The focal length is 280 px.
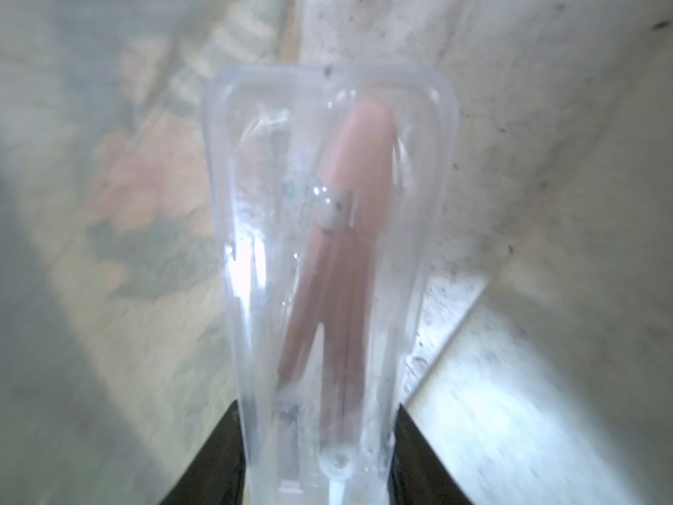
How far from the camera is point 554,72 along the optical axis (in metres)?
0.099

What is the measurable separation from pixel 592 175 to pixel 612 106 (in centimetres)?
1.9

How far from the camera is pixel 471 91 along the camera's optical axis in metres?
0.118

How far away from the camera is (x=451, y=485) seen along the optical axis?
0.203ft

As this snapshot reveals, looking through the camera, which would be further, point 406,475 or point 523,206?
point 523,206

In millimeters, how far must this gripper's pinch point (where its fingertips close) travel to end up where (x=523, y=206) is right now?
104

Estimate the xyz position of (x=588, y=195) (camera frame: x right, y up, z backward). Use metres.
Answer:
(0.084, 0.018, -0.099)

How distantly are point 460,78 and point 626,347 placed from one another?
0.108 m

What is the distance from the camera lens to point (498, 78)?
11.0cm

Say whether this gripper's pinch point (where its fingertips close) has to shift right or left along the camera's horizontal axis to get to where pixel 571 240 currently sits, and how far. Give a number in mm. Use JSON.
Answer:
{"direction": "right", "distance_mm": 87}

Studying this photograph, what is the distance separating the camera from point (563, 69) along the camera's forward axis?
0.097 meters

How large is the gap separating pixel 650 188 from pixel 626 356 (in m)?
0.051

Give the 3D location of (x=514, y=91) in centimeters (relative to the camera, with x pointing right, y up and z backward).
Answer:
(6.5, 5.5, -10.8)

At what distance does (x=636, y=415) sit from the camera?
100 mm

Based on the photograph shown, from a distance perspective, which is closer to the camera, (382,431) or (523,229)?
(382,431)

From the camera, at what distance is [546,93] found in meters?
0.102

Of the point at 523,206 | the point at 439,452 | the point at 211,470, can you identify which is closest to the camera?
the point at 211,470

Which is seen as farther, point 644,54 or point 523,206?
point 523,206

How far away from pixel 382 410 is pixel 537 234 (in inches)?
3.41

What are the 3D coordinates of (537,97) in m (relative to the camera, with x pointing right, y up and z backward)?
(0.071, 0.051, -0.104)

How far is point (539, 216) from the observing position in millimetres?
111

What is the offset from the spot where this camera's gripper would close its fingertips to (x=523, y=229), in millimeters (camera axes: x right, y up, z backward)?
(78, 59, -20)

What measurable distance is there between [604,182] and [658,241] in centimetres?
2.1

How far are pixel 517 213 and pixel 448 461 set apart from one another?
124 mm

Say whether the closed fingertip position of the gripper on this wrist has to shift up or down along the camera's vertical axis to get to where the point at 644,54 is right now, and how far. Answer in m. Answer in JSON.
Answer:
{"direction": "up", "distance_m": 0.103}

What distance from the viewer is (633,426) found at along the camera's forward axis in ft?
0.330

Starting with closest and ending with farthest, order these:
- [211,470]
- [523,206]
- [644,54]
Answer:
[211,470] → [644,54] → [523,206]
